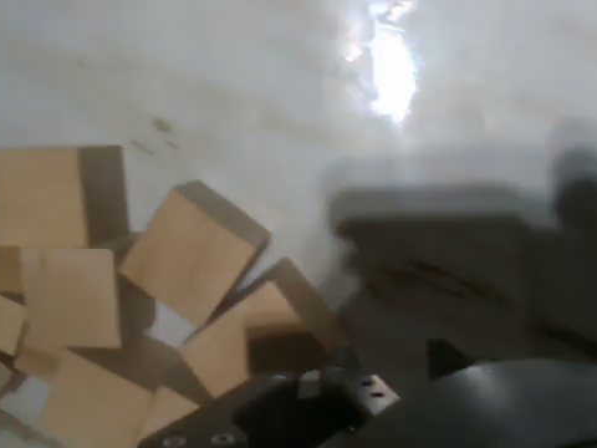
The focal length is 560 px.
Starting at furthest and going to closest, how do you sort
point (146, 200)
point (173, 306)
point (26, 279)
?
1. point (146, 200)
2. point (26, 279)
3. point (173, 306)

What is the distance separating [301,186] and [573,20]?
0.514 ft

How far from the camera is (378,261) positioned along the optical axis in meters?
0.29

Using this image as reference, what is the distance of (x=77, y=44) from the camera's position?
297 mm

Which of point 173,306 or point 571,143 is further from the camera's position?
point 571,143

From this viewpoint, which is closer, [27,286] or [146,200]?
[27,286]

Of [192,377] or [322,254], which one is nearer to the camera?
[192,377]

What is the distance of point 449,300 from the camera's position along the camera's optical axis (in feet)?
0.96

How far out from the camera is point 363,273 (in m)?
0.29

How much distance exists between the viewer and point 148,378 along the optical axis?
0.898 ft

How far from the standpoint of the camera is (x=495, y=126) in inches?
11.25

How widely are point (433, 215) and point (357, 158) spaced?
0.161 feet

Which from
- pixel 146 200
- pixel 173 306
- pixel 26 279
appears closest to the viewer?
pixel 173 306

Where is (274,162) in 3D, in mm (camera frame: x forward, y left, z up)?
(295, 13, 32)

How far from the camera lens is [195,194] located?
0.872ft

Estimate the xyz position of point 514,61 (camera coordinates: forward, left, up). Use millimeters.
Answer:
(283, -108, 81)

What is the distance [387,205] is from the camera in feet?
0.96

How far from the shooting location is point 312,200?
0.967ft

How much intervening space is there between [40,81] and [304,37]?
0.465ft

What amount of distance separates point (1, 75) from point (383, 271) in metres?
0.23

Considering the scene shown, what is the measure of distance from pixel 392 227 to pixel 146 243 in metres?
0.12

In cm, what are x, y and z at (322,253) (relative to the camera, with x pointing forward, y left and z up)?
(29.6, -1.3, -1.5)

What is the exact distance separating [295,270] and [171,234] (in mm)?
71
